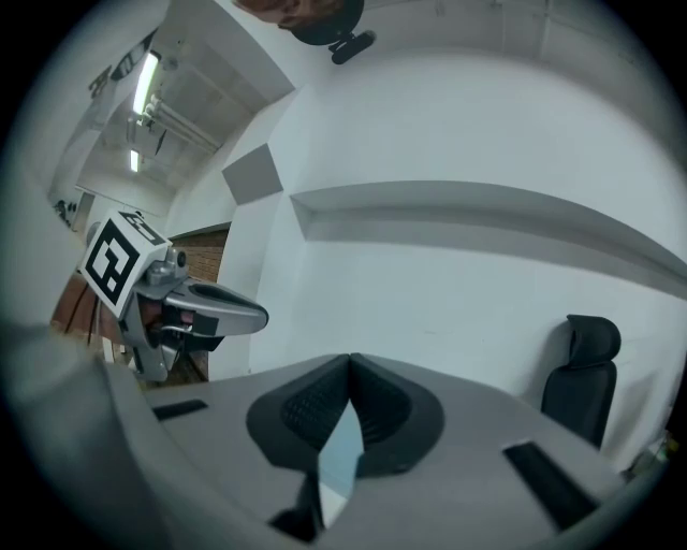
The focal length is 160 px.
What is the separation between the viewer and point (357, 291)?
609mm

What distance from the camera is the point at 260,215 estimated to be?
62.3 cm

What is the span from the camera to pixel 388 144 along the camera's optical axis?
47.5 centimetres

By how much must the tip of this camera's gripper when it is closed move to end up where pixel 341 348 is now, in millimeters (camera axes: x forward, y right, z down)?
(488, -27, 248)

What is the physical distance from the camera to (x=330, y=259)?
0.676 meters

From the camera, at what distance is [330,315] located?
63.6cm

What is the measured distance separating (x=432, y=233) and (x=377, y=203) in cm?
23.7

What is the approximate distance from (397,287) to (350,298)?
0.601 ft

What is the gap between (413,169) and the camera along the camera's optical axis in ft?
1.400

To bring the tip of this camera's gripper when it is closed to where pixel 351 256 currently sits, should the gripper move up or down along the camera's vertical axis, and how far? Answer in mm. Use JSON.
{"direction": "up", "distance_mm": 115}

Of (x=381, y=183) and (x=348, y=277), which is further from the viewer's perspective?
(x=348, y=277)

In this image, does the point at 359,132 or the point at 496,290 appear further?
the point at 359,132

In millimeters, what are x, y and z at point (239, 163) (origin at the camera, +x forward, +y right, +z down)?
(567, -501, -489)

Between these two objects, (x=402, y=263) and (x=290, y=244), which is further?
(x=290, y=244)

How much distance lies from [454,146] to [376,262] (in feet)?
1.592

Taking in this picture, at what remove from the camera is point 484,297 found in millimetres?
442

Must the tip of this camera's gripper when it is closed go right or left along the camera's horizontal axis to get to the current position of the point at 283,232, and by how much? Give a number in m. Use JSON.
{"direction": "left", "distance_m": 0.266}

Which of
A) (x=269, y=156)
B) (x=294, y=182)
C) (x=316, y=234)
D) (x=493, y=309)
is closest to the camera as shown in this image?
(x=493, y=309)

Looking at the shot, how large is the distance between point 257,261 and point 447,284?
27.44 inches

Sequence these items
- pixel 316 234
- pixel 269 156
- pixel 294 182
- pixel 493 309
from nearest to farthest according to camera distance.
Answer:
pixel 493 309 → pixel 269 156 → pixel 294 182 → pixel 316 234

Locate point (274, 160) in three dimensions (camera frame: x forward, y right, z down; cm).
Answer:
(51.9, -29.5, -43.0)

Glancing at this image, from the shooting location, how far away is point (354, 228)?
25.80 inches

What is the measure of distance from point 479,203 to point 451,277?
0.275 m

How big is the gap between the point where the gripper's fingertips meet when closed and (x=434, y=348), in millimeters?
513

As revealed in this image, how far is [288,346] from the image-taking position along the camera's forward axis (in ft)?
2.255

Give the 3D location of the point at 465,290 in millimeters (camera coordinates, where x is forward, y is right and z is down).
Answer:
(471, 382, 63)

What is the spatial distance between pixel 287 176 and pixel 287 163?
2.26 inches
